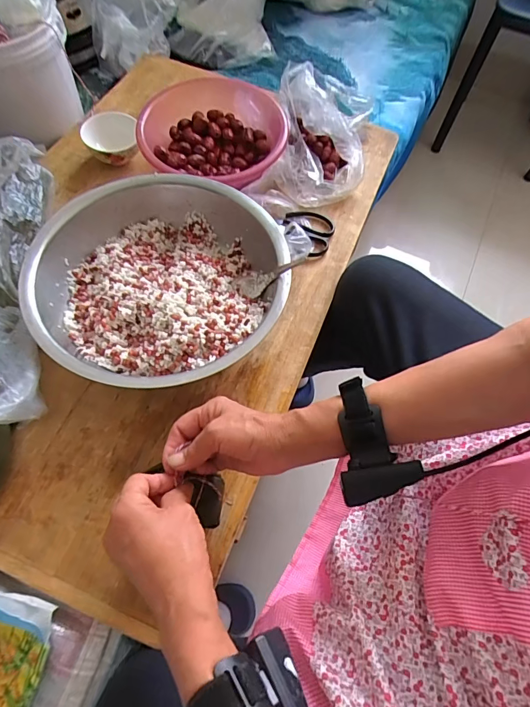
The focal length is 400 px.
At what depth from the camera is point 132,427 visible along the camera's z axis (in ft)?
1.61

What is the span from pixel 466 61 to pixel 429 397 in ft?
4.36

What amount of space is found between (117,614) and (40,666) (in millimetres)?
79

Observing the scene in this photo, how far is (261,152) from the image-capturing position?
0.69 meters

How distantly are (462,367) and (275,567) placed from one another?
2.708ft

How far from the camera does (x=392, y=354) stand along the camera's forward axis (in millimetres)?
470

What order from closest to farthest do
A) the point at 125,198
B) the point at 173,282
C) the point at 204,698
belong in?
the point at 204,698, the point at 173,282, the point at 125,198

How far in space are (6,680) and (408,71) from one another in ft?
4.01

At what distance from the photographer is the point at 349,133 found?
662 mm

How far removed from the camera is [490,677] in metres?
0.28

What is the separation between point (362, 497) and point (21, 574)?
356 millimetres

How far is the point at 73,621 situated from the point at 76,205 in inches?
18.84

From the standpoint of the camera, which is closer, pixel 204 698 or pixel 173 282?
pixel 204 698

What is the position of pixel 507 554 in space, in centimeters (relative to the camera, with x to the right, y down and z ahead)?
(17.0, 14.1, 28.2)

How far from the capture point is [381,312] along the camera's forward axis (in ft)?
1.59

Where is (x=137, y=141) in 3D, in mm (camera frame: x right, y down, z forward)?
(-197, -328, 623)

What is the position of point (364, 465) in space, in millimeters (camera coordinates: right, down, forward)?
(86, 97, 351)

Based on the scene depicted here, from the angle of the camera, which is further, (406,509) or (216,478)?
(216,478)

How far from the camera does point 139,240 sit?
1.926 feet

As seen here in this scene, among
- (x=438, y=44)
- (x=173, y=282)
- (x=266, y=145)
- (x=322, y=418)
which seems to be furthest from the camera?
(x=438, y=44)

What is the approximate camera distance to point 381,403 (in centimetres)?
33.5

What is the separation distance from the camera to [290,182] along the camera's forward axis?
2.154 feet

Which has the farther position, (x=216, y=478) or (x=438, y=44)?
(x=438, y=44)
